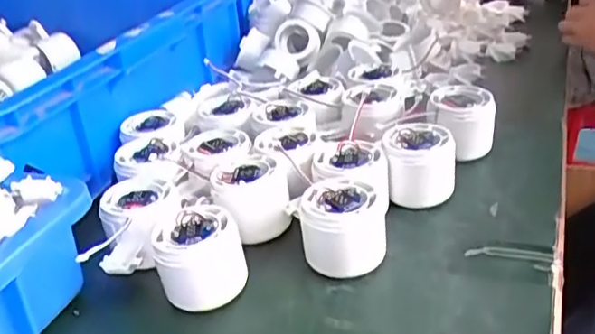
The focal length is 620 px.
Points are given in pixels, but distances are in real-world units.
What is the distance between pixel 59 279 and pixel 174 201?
97 mm

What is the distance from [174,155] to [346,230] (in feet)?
0.563

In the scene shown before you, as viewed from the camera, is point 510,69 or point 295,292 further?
point 510,69

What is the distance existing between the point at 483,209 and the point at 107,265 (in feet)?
0.934

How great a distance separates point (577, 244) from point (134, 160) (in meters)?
0.792

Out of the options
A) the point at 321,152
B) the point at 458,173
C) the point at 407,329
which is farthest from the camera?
the point at 458,173

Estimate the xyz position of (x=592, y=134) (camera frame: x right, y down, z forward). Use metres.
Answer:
(0.922, -0.100, 1.944)

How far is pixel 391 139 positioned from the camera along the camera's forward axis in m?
0.491

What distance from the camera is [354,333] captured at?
15.21 inches

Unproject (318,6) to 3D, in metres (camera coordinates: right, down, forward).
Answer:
(0.024, -0.183, 0.712)

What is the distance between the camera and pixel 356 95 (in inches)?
22.76

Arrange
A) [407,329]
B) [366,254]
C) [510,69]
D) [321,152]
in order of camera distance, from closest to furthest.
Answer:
[407,329], [366,254], [321,152], [510,69]

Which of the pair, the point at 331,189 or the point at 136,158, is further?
the point at 136,158

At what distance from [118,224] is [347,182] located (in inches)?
6.56

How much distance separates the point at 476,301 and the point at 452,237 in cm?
6.5

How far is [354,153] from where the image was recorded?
1.578 ft

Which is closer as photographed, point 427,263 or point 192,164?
point 427,263

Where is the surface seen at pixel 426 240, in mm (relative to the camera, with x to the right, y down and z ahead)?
(95, 54, 458)

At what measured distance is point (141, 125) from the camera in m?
0.566

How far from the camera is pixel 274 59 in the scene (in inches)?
27.20

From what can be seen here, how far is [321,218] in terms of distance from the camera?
0.414 m

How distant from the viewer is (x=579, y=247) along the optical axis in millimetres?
1024

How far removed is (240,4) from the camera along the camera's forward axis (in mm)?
734
